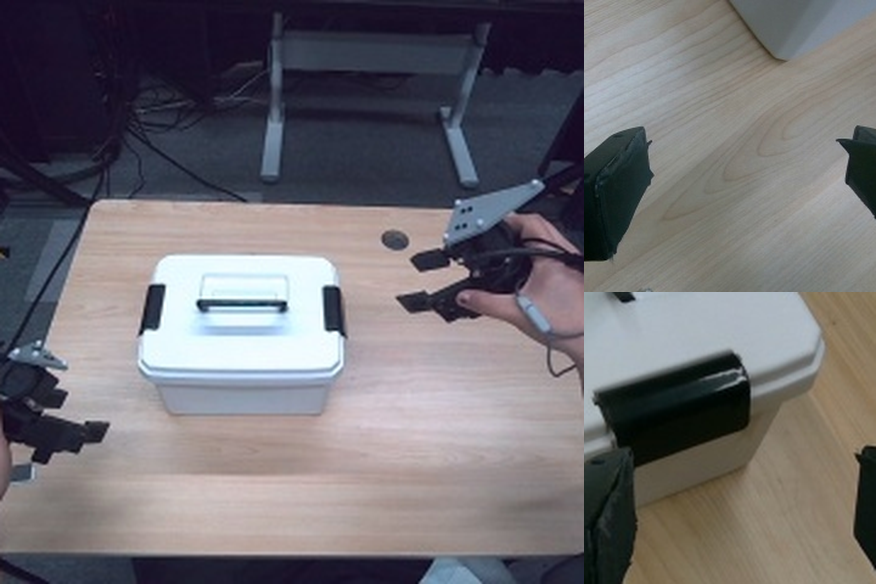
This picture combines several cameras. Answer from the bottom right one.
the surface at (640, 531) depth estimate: 31 centimeters
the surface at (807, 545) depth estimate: 32 centimeters
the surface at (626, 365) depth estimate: 20 centimeters
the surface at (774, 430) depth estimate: 37 centimeters
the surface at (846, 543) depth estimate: 33 centimeters
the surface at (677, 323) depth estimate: 22 centimeters
